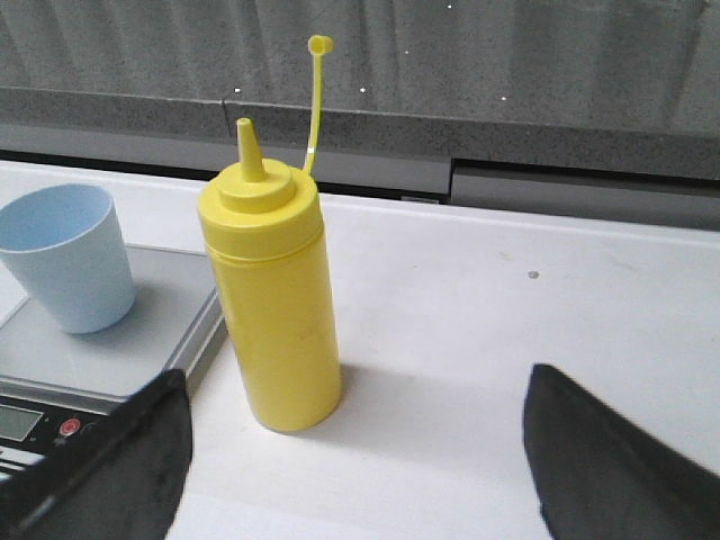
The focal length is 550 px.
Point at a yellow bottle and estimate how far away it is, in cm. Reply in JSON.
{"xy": [261, 218], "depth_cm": 26.4}
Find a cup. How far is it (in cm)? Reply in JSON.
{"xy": [93, 295], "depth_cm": 36.0}
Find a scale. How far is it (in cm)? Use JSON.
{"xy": [63, 381], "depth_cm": 35.6}
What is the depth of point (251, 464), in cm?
34.2
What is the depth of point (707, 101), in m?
0.491
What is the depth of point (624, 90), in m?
0.519
